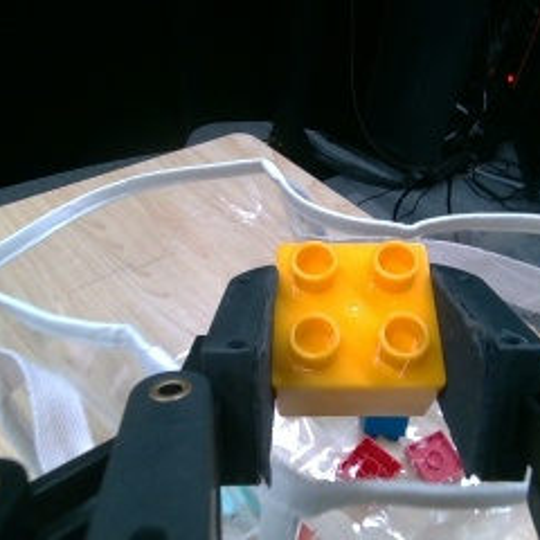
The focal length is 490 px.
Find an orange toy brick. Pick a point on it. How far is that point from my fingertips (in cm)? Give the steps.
Where the fingertips would meet: at (350, 298), depth: about 11.2 cm
Orange toy brick: at (356, 345), depth: about 9.2 cm
Ahead = object depth - fingertip depth = 9.2 - 11.2 = -2.0 cm
Right of the fingertips: about 0.0 cm
Down from the fingertips: about 0.8 cm
Straight-line distance = sqrt(ahead^2 + right^2 + down^2) = sqrt((-2.0)^2 + 0.0^2 + 0.8^2) = 2.2 cm
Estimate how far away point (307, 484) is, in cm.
12.1
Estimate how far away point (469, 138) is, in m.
1.785
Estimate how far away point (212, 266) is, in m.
0.465
